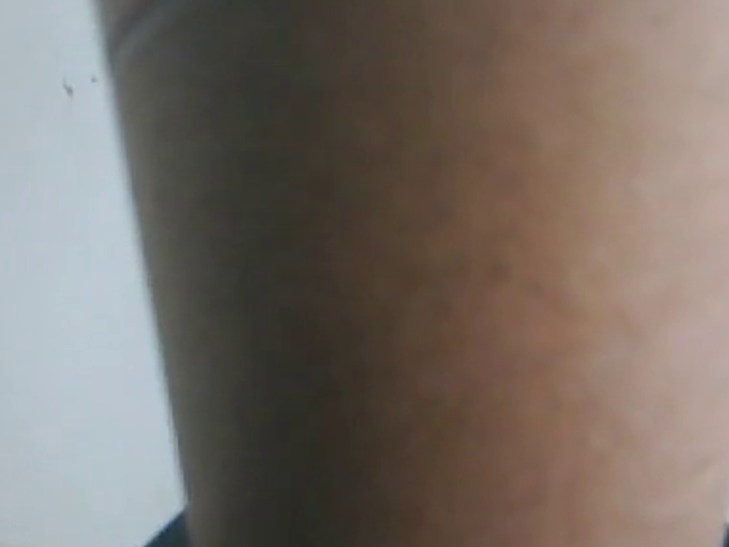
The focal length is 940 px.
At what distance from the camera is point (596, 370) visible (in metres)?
0.061

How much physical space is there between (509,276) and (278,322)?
16 millimetres

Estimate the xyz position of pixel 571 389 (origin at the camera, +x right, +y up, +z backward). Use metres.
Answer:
(0.014, -0.008, -0.061)

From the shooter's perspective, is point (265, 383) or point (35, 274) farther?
point (35, 274)

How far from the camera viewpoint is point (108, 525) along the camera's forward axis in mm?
808

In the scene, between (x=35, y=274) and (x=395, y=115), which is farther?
(x=35, y=274)

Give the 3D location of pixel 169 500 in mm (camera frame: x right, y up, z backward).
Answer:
(-153, -179, -761)

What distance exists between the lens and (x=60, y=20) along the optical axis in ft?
2.060

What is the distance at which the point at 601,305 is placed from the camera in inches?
2.32

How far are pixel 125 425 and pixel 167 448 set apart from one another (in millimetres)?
42

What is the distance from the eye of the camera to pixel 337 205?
5.7 centimetres

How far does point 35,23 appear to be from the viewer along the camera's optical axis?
640 millimetres

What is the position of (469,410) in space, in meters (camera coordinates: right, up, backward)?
(0.007, -0.009, -0.061)

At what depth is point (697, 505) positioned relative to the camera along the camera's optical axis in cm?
7.3

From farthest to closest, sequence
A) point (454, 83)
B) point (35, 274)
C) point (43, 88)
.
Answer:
1. point (35, 274)
2. point (43, 88)
3. point (454, 83)

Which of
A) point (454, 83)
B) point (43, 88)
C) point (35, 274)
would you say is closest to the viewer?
point (454, 83)

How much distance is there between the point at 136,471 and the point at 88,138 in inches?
10.60

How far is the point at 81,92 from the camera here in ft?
2.133

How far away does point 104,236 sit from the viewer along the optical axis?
2.305 ft

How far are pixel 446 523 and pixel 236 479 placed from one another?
0.017m

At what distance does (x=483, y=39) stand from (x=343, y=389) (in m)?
0.024
